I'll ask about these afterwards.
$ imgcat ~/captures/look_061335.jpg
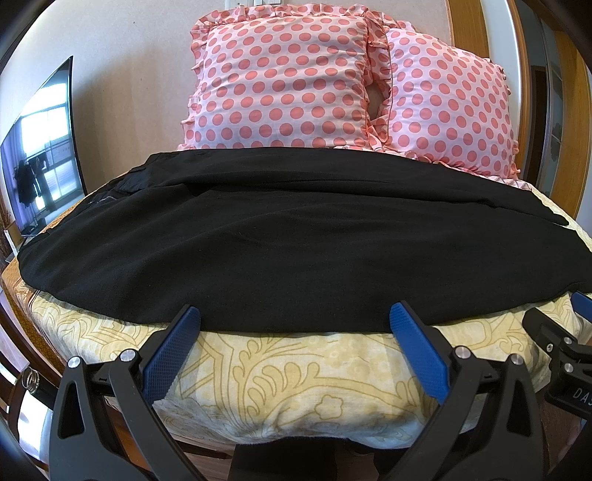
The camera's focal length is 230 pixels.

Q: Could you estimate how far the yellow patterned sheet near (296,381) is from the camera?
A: The distance between the camera and the yellow patterned sheet near (296,381) comes out to 8.6 cm.
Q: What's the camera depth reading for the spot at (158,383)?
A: The distance between the lens and the spot at (158,383) is 6.1 cm.
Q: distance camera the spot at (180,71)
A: Measured from the camera, the spot at (180,71) is 48.7 cm away.
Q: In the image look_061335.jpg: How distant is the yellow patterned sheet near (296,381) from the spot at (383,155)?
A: The vector from the spot at (383,155) to the yellow patterned sheet near (296,381) has a length of 39.3 cm.
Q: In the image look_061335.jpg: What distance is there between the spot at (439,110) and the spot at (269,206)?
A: The real-world distance between the spot at (439,110) and the spot at (269,206) is approximately 45.9 cm.
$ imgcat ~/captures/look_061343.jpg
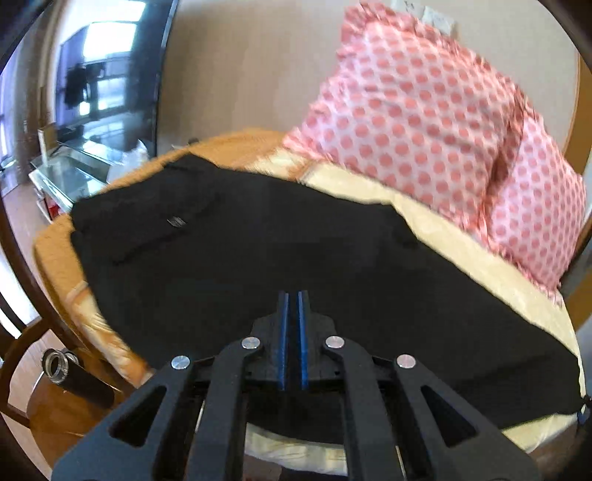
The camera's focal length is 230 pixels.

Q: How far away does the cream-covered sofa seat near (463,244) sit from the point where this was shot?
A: Looking through the camera, the cream-covered sofa seat near (463,244) is about 35.1 cm away.
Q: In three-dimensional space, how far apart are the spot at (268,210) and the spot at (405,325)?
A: The direct distance between the spot at (268,210) and the spot at (405,325) works out to 16.4 cm.
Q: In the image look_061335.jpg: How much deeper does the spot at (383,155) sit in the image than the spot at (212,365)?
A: The depth of the spot at (383,155) exceeds that of the spot at (212,365) by 28.1 cm.
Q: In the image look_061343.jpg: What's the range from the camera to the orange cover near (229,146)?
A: From the lens, the orange cover near (229,146) is about 41.4 cm away.
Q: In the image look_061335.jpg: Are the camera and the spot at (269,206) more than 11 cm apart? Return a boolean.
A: true
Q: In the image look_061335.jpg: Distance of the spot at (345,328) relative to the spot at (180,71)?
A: Measured in 3D, the distance from the spot at (180,71) to the spot at (345,328) is 77.9 cm.
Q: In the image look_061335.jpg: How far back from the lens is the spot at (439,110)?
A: The distance from the camera to the spot at (439,110) is 37.3 cm.
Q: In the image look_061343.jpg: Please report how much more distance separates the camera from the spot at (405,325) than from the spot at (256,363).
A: From the camera, the spot at (405,325) is more distant than the spot at (256,363) by 10.0 cm.
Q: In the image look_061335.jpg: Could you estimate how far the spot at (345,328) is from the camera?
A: Judging by eye, the spot at (345,328) is 10.8 cm from the camera.
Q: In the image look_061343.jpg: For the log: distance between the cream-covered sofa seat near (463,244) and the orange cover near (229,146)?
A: The direct distance between the cream-covered sofa seat near (463,244) and the orange cover near (229,146) works out to 49.4 cm.
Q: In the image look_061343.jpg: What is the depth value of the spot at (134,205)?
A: In camera coordinates, the spot at (134,205) has a depth of 17.5 cm.
